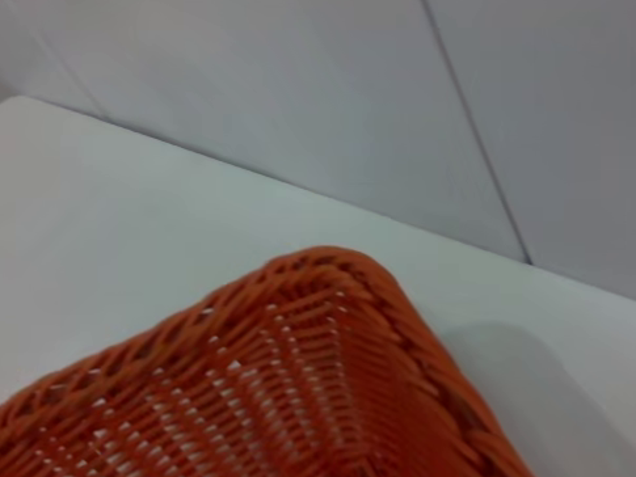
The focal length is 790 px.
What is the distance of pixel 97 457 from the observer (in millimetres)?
289

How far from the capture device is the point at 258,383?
29.3 cm

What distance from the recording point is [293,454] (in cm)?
30.6

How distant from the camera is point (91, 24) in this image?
48.3cm

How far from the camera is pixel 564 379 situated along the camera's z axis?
0.992 feet

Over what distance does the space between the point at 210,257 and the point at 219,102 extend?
86 millimetres

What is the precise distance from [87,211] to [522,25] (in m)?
0.382

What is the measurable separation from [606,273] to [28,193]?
439 mm

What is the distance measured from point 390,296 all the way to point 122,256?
0.280 metres

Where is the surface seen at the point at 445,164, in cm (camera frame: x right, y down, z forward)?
(5.3, -3.1, 32.8)

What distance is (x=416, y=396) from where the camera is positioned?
234 mm

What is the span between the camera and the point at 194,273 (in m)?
0.449

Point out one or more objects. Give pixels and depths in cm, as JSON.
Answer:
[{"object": "basket", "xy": [311, 443], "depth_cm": 30.7}]

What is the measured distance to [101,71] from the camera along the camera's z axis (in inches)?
21.27

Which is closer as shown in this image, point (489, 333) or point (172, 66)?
point (489, 333)

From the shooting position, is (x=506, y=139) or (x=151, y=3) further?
(x=151, y=3)

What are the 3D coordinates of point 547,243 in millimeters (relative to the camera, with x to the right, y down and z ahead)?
(94, 2, 323)

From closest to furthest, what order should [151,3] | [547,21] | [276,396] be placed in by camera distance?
1. [547,21]
2. [276,396]
3. [151,3]
